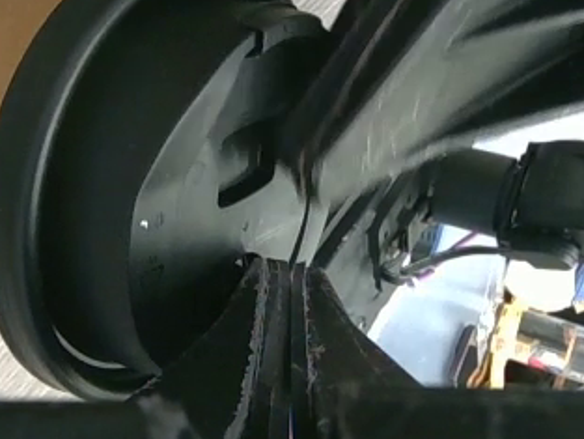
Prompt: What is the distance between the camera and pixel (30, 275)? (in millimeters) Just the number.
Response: 110

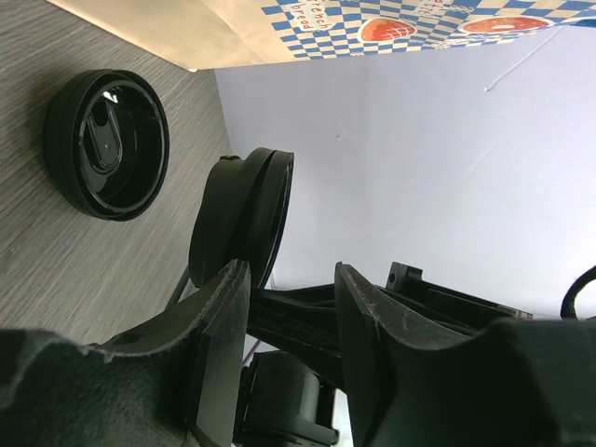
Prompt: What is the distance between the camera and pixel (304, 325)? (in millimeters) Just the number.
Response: 167

